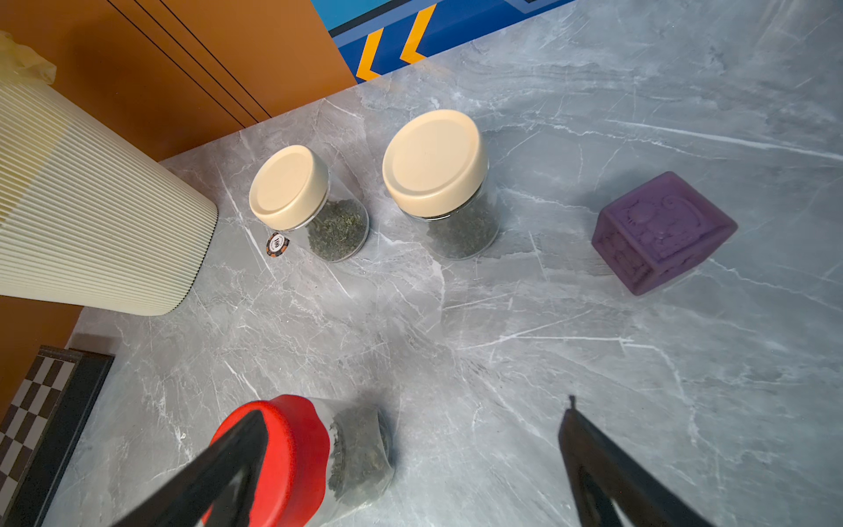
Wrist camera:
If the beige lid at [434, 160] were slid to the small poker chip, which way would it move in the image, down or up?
Down.
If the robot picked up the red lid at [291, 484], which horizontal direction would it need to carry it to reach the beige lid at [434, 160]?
Right.
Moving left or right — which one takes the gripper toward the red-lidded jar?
Left.
